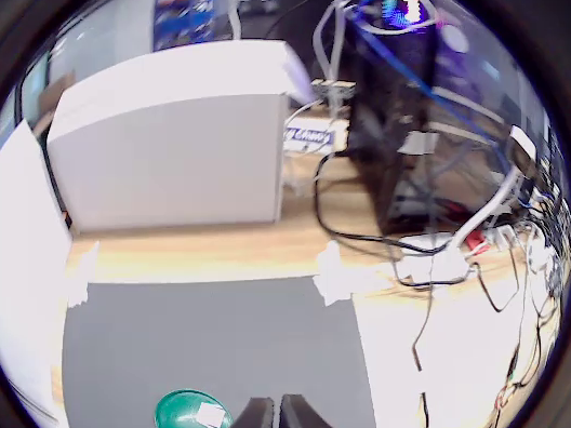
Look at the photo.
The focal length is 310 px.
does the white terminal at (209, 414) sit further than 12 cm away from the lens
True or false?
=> True.
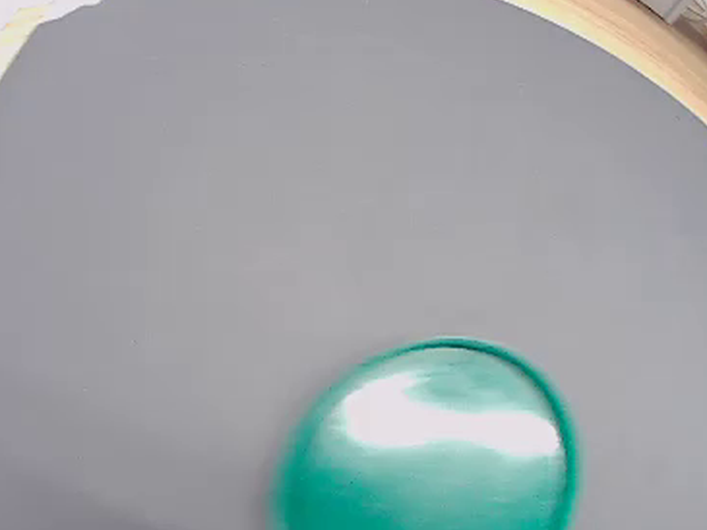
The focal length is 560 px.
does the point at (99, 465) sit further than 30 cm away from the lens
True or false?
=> False.
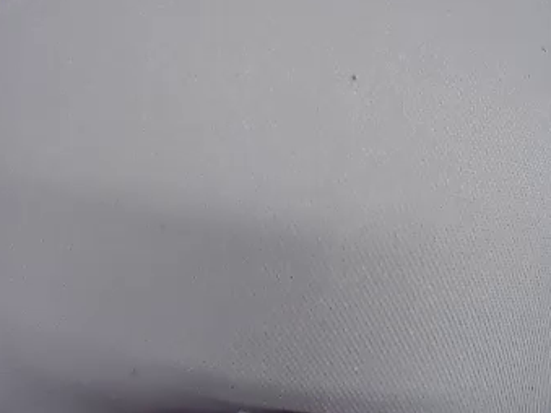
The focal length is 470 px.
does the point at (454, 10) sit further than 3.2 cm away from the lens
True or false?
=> True.
